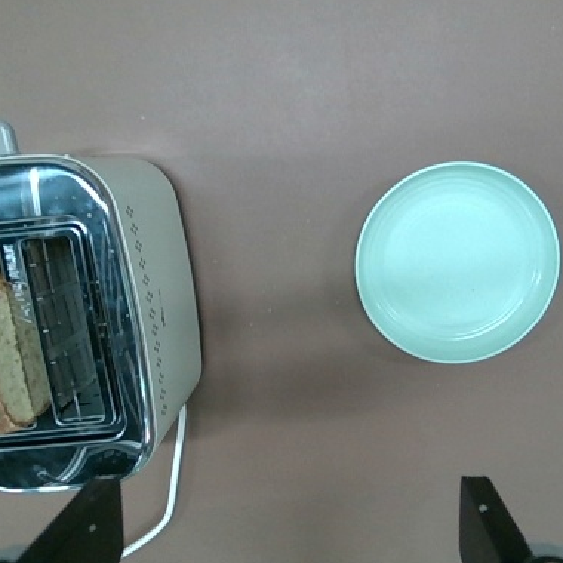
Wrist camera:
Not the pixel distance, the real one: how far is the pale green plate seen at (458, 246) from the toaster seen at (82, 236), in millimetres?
348
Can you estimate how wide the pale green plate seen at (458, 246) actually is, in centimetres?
19.9
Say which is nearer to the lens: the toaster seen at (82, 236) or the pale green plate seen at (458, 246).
toaster
